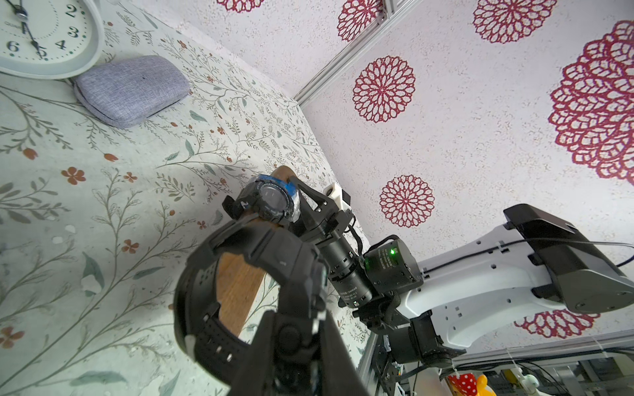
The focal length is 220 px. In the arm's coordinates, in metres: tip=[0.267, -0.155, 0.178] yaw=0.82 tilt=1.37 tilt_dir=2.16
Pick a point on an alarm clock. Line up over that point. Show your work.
Alarm clock: at (51, 32)
Spot straight below the gripper: (142, 376)
Gap right in the picture ≈ -0.191 m
Gap up in the picture ≈ 0.191 m
Picture right, in the arm's axes = (cos(yaw), sin(yaw)) = (cos(0.82), sin(0.82)) = (0.682, 0.731)
Picture up, in the arm's axes = (-sin(yaw), cos(yaw)) = (-0.731, 0.682)
Move = gap right · picture right + gap up · picture up = -0.191 · (0.682, 0.731) + 0.191 · (-0.731, 0.682) = (-0.270, -0.009) m
Goal = tip + move = (0.267, -0.155) + (-0.270, -0.009) = (-0.003, -0.164) m
Length of the move = √((-0.270)² + (-0.009)²) = 0.270 m
Lined up to begin with (within 0.02 m)? 0.270 ≥ 0.02, so no
